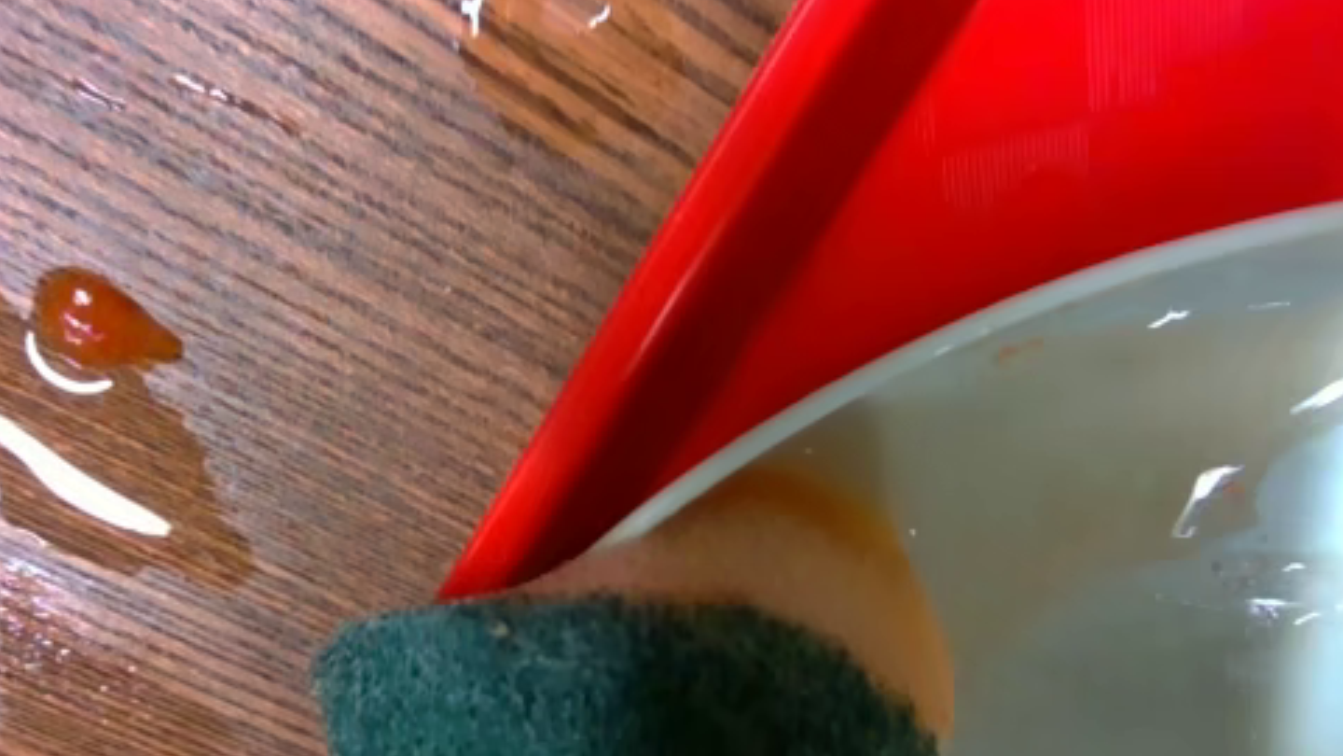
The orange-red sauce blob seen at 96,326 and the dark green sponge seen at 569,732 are 6 centimeters apart.
